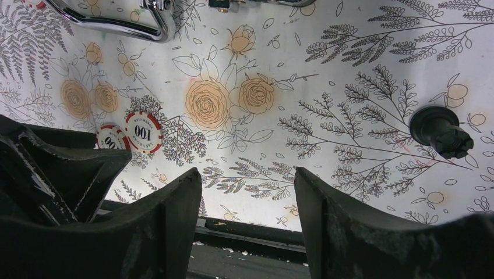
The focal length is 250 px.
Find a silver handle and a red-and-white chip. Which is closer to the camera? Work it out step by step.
Silver handle: at (117, 26), depth ≈ 19.1 cm
Red-and-white chip: at (143, 128), depth ≈ 22.6 cm
Comparison: 19.1 < 22.6
Closer to the camera: silver handle
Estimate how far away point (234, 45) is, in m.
0.176
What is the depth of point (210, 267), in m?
0.262
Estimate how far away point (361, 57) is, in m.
0.152
